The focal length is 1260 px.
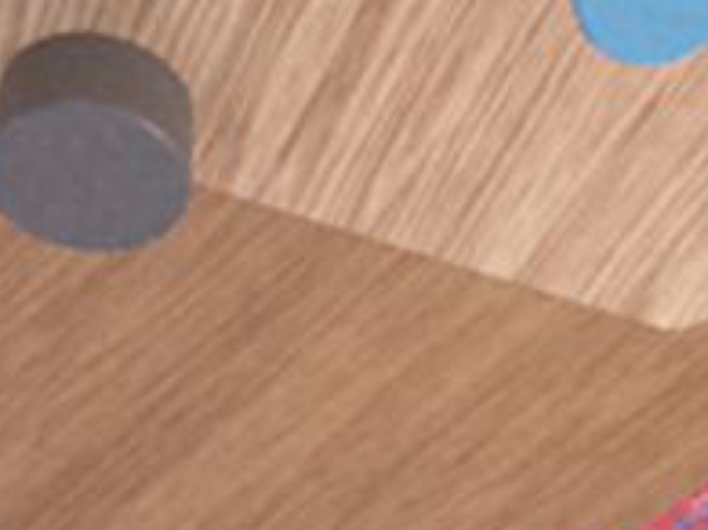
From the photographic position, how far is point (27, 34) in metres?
0.254

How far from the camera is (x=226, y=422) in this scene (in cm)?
33.1

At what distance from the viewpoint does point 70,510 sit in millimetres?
351

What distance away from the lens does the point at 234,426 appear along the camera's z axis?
332mm

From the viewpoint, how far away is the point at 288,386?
0.323 meters
